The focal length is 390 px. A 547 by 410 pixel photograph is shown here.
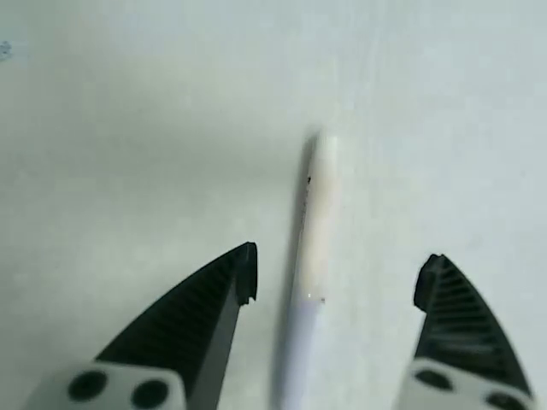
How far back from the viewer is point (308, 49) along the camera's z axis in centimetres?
17.5

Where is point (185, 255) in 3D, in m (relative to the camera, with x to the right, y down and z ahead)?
(-0.040, 0.027, 0.186)

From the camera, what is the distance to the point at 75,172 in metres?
0.181

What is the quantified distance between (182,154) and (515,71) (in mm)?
157

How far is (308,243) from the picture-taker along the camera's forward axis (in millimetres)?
183

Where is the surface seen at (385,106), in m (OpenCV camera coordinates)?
(0.054, -0.043, 0.178)

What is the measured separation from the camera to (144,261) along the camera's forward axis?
0.612ft

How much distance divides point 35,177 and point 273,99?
0.382 feet

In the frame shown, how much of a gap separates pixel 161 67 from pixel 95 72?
0.099 ft

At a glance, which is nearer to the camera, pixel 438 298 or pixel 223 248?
pixel 438 298

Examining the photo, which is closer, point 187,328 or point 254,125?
point 187,328

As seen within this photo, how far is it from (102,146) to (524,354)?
229 millimetres

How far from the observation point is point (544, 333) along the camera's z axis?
19.2cm

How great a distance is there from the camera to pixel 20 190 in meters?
0.182

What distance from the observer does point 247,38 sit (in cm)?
17.4

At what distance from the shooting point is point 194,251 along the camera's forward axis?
18.6 centimetres

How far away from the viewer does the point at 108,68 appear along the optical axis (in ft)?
0.576

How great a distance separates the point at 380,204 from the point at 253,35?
0.318ft

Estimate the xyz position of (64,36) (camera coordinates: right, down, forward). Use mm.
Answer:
(-91, -73, 173)

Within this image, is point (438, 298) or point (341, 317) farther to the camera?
point (341, 317)

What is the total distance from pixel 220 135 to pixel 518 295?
163mm
